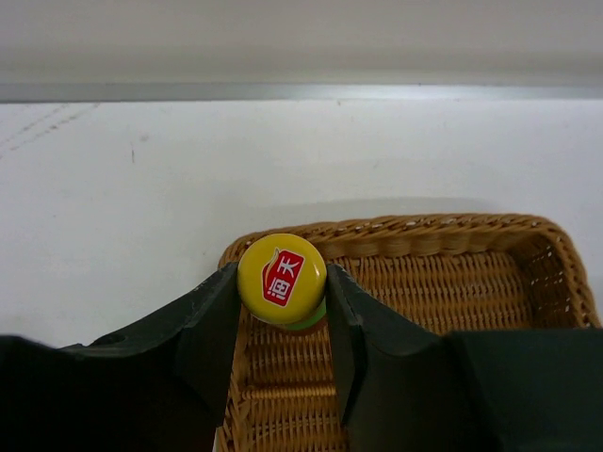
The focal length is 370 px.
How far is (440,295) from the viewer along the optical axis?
33.7 cm

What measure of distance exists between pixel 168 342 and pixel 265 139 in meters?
0.341

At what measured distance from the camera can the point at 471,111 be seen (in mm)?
402

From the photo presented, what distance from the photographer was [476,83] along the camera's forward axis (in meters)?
0.411

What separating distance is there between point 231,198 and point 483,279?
0.254 metres

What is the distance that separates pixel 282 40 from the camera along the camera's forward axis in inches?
14.09

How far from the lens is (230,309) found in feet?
0.407

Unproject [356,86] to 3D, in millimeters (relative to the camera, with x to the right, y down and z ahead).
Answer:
(69, -162, 408)

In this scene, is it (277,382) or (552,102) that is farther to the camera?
(552,102)

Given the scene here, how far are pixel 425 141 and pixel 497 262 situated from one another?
5.64 inches

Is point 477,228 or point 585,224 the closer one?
point 477,228

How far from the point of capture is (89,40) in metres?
0.358

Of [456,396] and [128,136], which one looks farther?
[128,136]

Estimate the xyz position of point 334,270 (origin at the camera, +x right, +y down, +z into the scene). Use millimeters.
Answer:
(14, 14, 130)

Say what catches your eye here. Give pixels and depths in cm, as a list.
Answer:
- yellow-capped bottle (281, 268): 13.0 cm

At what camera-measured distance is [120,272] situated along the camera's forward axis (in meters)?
0.350

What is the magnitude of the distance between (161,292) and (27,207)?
6.60 inches

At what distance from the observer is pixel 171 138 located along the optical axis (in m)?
0.389
